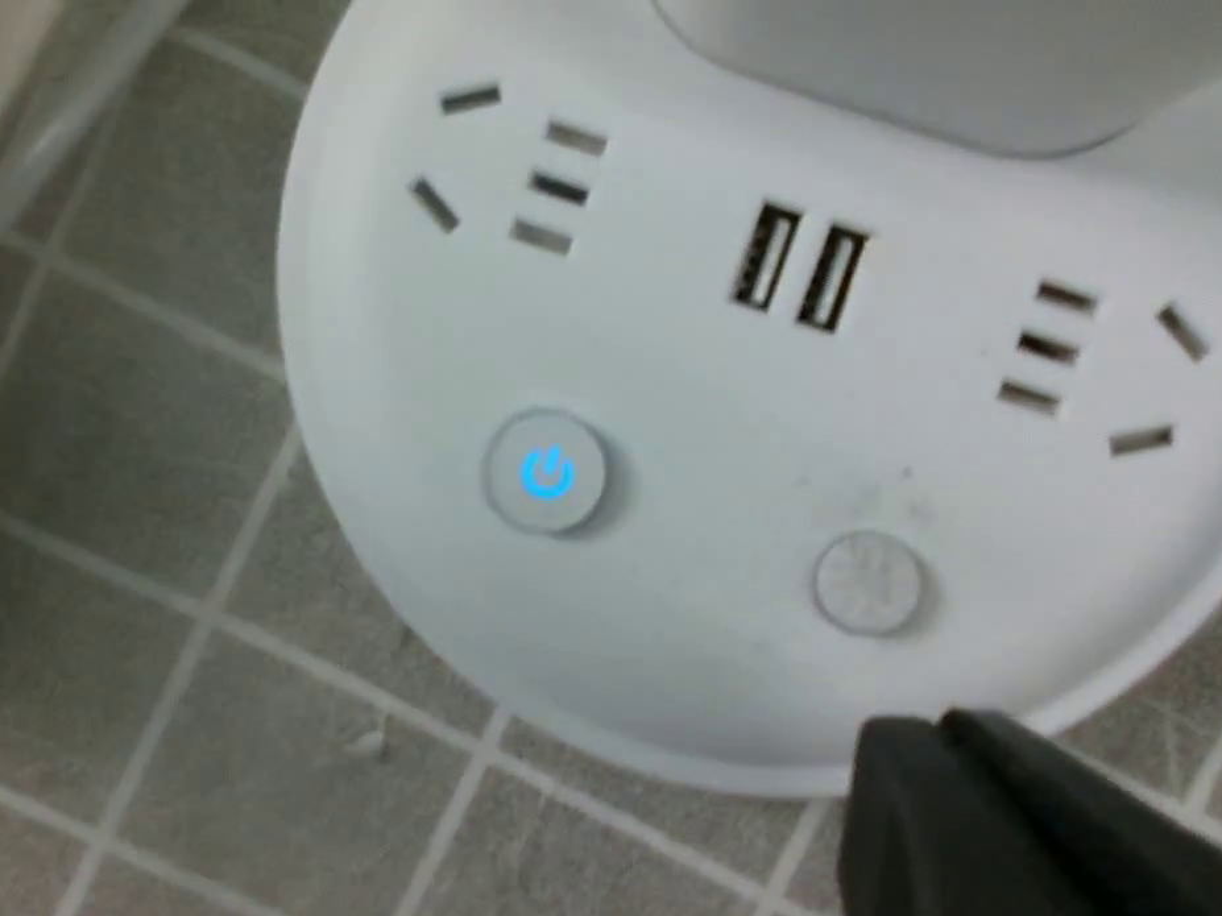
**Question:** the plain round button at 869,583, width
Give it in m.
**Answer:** It measures about 0.015 m.

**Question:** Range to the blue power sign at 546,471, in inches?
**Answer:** About 5.9 in.

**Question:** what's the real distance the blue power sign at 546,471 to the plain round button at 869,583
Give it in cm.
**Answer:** Around 4.2 cm, point to point.

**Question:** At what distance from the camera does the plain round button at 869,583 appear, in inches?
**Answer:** The camera is 5.8 in from the plain round button at 869,583.

